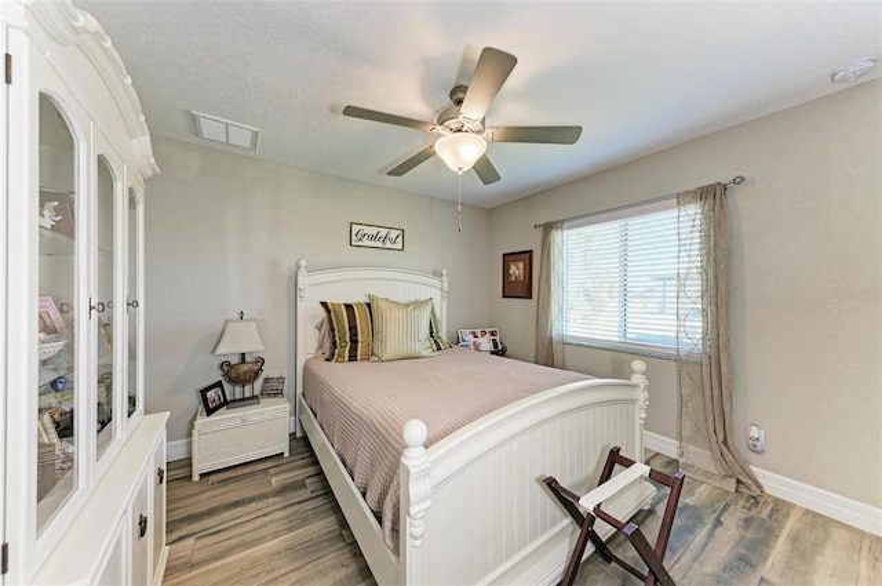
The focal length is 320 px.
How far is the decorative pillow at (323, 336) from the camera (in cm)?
286.0
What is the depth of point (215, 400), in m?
2.365
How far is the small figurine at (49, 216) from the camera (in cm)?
80.2
